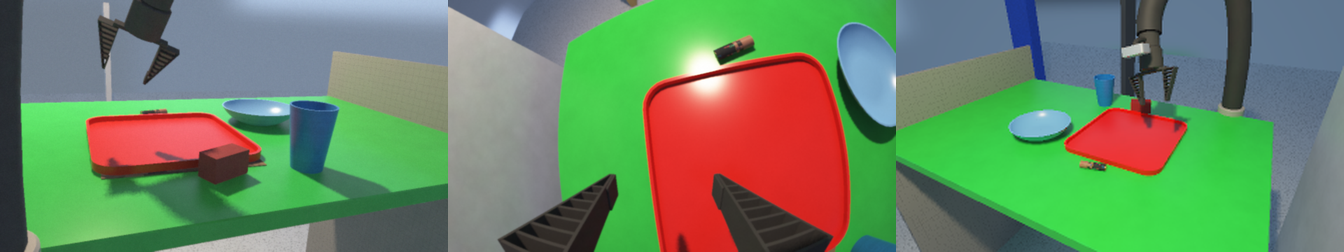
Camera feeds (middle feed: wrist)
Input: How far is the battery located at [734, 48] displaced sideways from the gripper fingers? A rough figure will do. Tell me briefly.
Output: That's 0.10 meters to the right.
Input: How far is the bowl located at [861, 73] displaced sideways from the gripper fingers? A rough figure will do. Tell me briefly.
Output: That's 0.33 meters to the right.
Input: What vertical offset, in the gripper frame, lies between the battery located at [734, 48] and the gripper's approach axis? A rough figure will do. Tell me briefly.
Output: Target offset 0.13 meters up.
